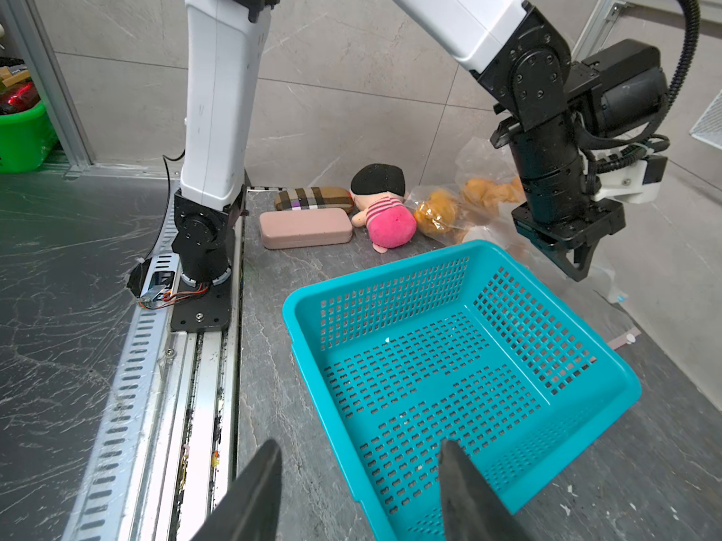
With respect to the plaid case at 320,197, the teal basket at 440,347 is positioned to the right in the frame.
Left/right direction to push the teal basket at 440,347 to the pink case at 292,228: left.
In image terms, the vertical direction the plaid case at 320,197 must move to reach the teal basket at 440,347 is down.
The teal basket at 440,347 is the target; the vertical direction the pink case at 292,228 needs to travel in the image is down.
